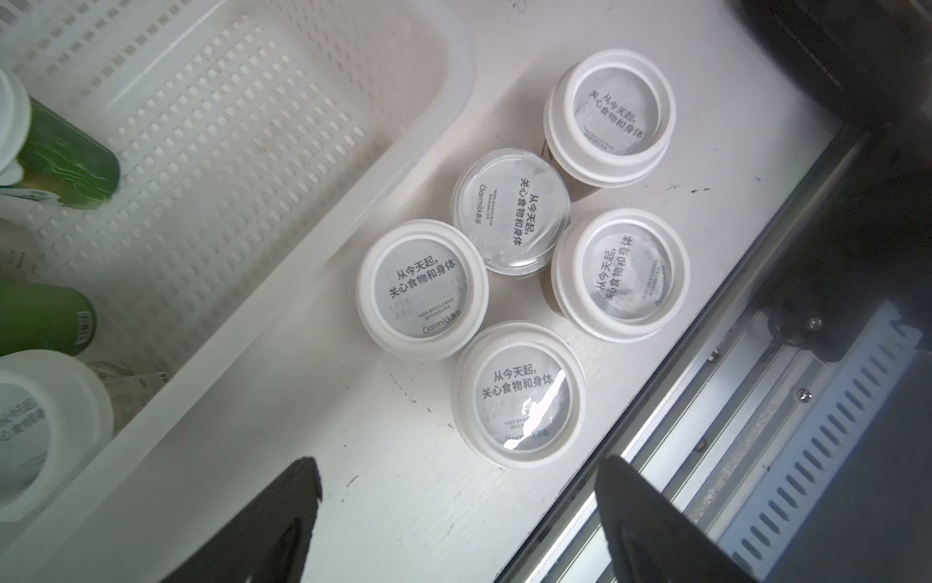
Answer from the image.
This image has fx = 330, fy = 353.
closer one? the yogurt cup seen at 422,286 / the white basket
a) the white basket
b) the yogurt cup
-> b
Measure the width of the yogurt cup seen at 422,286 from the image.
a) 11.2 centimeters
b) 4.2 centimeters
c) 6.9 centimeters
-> c
